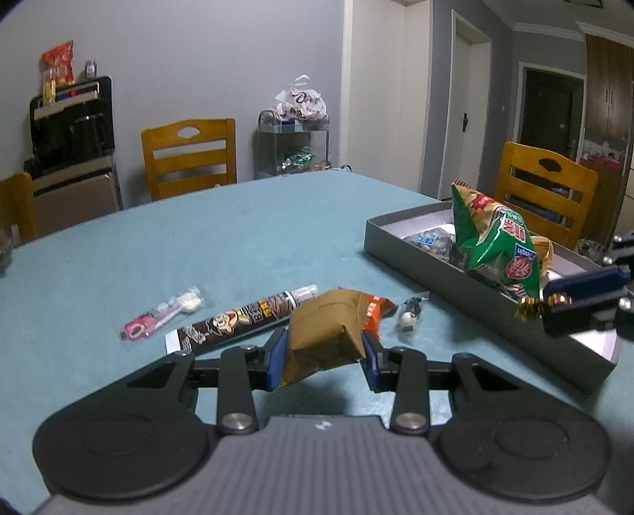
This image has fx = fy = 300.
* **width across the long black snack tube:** 2.3 centimetres
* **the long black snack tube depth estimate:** 20.2 centimetres
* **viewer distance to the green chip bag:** 21.6 centimetres
